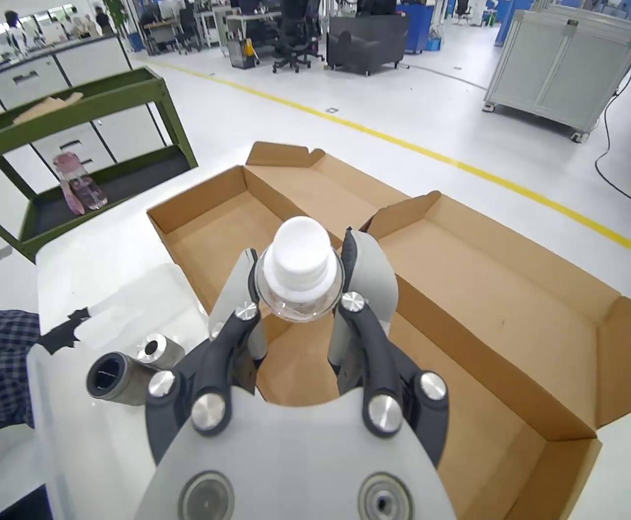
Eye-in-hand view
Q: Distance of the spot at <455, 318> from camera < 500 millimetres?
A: Yes.
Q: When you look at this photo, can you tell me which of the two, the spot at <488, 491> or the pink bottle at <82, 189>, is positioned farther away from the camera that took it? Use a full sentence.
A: Of the spot at <488, 491> and the pink bottle at <82, 189>, the more distant from the viewpoint is the pink bottle at <82, 189>.
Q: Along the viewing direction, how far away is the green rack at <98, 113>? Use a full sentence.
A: By my estimate, the green rack at <98, 113> is 627 millimetres from the camera.
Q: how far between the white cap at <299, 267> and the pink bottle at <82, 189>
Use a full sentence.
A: The real-world distance between the white cap at <299, 267> and the pink bottle at <82, 189> is approximately 1157 millimetres.
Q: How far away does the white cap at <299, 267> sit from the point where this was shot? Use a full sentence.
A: In this image, the depth of the white cap at <299, 267> is roughly 83 millimetres.
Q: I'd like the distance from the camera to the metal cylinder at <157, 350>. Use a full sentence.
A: The range from the camera to the metal cylinder at <157, 350> is 290 millimetres.
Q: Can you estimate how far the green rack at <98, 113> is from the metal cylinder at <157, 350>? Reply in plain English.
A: Straight-line distance, the metal cylinder at <157, 350> to the green rack at <98, 113>: 735 millimetres.
